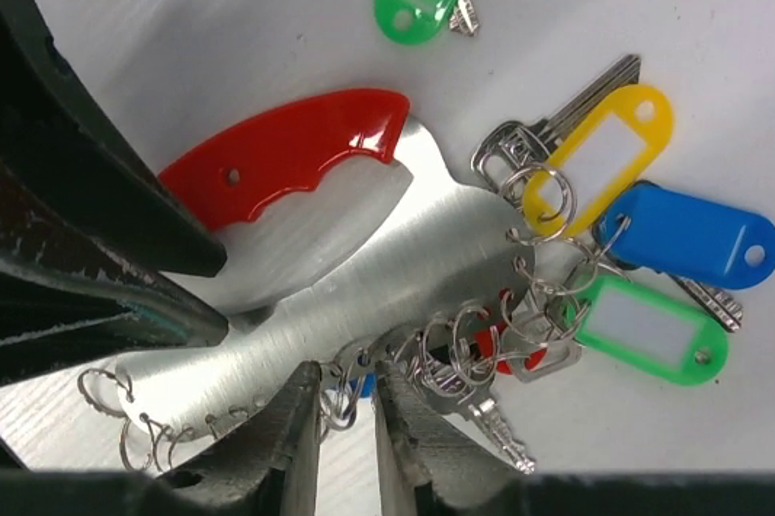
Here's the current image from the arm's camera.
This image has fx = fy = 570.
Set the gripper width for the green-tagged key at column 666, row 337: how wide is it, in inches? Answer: 0.9 inches.
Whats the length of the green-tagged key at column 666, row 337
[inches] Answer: 1.7 inches.
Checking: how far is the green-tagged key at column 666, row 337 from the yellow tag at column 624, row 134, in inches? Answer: 2.4 inches.
